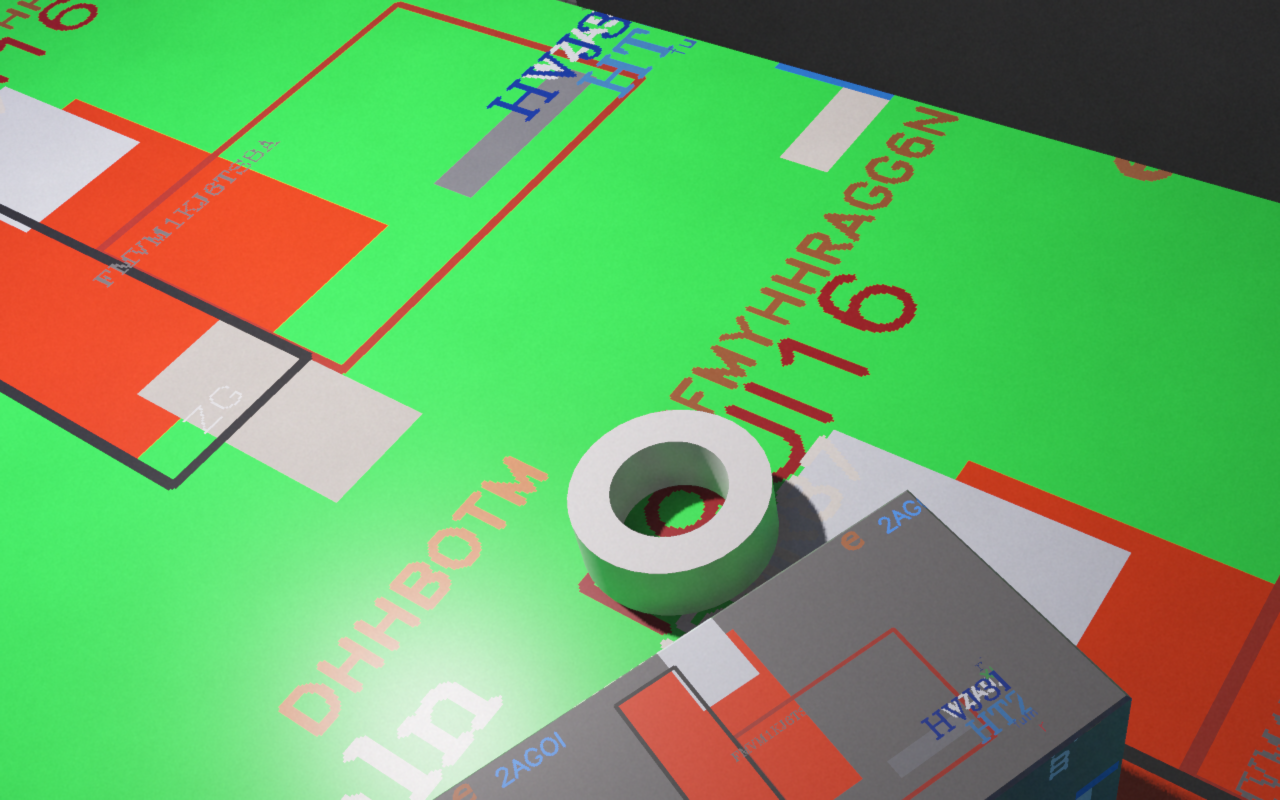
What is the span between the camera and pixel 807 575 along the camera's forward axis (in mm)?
305

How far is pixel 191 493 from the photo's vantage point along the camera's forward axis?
0.444 m

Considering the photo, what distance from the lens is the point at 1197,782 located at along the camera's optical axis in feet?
1.099

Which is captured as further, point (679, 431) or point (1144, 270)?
point (1144, 270)

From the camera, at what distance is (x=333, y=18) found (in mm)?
607

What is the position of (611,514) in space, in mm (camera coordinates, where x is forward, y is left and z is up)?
(389, 7, -30)

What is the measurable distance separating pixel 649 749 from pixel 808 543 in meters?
0.123

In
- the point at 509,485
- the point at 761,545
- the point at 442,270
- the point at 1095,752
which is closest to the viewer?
the point at 1095,752

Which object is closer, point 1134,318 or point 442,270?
point 1134,318

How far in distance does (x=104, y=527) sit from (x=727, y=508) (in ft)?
0.624

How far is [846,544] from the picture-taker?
0.309 metres

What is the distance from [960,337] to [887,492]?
0.199ft

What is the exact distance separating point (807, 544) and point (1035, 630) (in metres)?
0.112

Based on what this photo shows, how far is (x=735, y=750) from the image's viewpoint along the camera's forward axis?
0.924ft

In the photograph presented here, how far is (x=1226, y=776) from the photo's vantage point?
0.335 metres

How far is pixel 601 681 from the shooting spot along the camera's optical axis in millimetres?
378

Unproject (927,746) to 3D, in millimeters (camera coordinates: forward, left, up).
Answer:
(276, -53, -64)

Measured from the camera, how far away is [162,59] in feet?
1.994

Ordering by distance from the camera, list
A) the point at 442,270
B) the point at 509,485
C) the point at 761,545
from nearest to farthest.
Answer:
the point at 761,545, the point at 509,485, the point at 442,270

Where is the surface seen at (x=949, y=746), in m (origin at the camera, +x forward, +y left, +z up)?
(0.275, -0.057, -0.064)

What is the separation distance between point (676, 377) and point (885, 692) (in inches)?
6.88

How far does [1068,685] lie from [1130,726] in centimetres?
7.9
